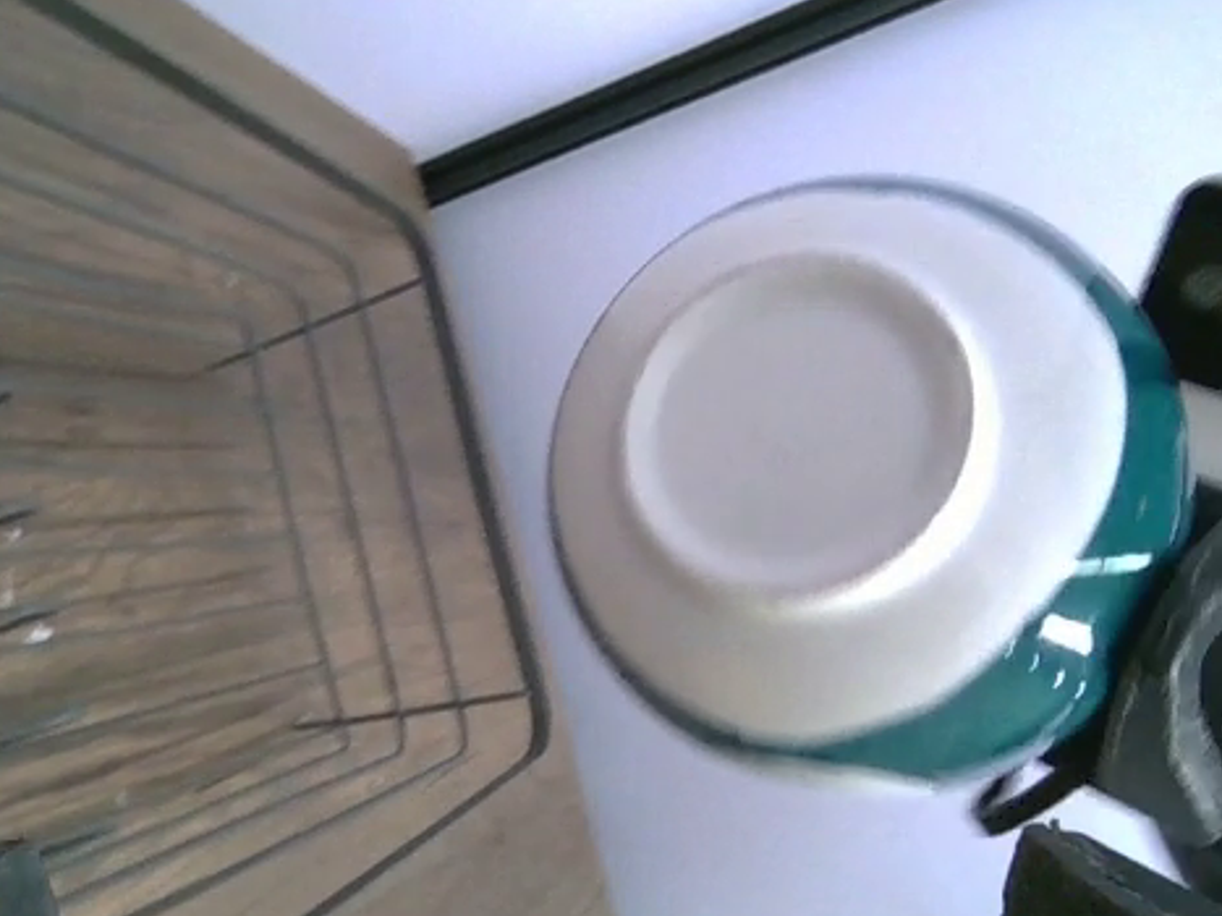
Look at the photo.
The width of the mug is 0.100 metres.
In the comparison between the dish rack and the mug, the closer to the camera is the mug.
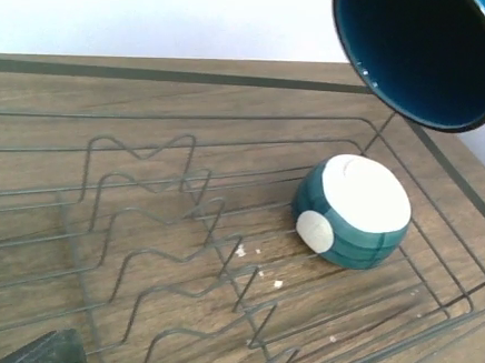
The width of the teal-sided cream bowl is 0.105 metres.
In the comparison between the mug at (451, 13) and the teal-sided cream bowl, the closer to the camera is the mug.
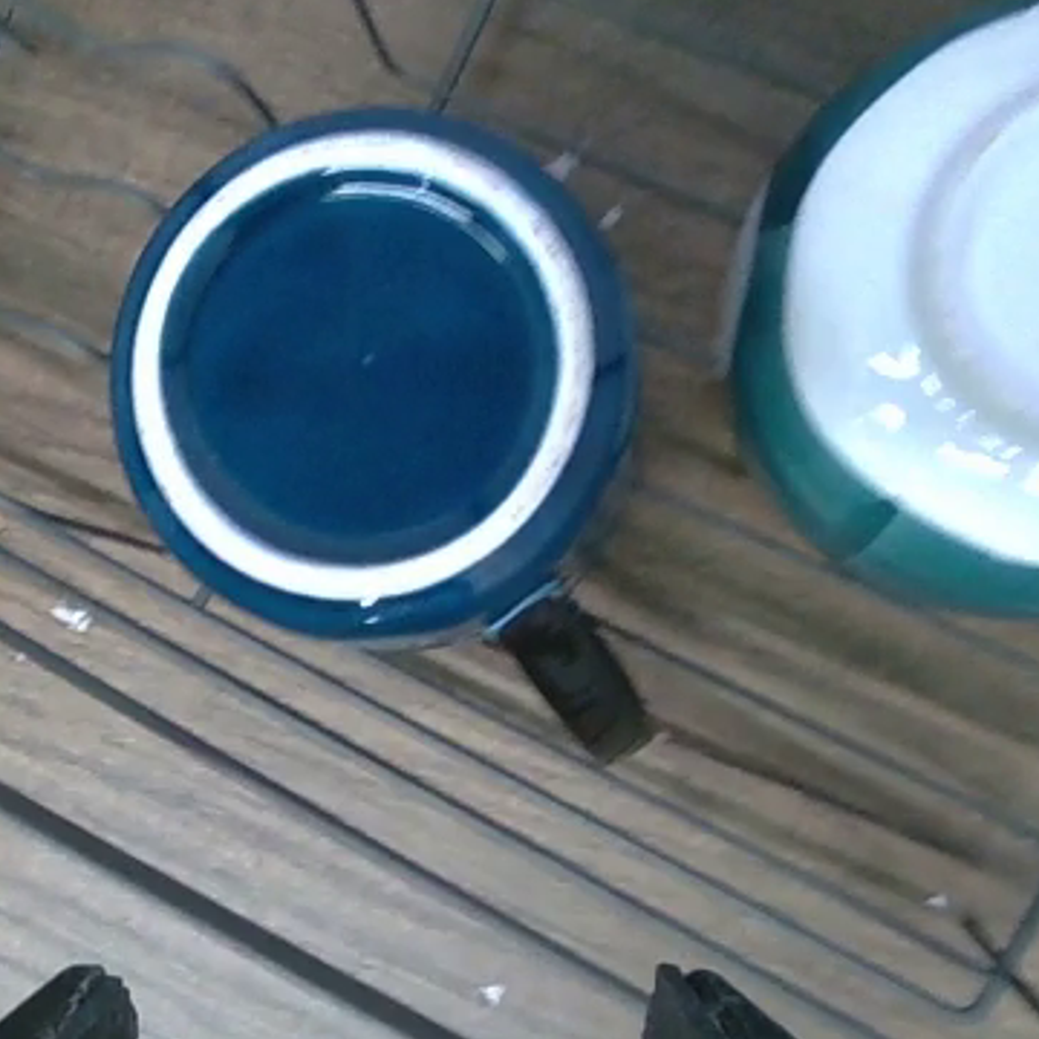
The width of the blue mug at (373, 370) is 0.078 metres.
